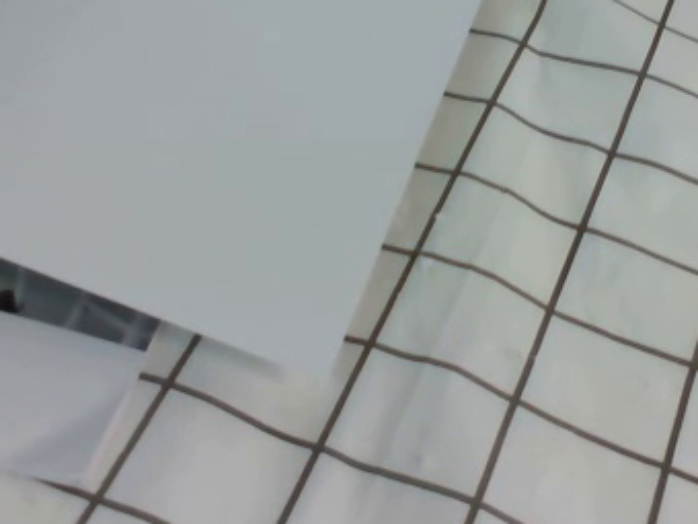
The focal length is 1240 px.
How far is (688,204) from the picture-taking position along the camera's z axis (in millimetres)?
427

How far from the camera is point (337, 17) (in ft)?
1.45

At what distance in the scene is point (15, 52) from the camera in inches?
15.95

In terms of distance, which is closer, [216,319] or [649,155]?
[216,319]

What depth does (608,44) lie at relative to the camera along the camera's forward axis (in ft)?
1.56

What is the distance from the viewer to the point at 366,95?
42.1 centimetres

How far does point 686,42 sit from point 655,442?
18.7 cm

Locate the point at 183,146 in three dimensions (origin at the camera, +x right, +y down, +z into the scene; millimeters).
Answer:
(-52, -36, 392)

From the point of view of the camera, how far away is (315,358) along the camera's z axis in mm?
356

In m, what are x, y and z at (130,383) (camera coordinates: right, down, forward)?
(-0.061, 0.034, 0.356)

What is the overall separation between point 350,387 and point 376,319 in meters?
0.03

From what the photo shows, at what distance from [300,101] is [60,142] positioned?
0.08m

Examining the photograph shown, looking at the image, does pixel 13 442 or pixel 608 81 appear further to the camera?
pixel 608 81

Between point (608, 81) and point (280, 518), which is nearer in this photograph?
point (280, 518)

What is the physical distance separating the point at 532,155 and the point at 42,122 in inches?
6.50

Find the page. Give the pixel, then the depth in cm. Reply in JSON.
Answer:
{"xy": [165, 42], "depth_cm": 41.9}

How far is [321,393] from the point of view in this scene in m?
0.36

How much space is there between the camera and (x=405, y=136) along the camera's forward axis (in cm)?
41.4
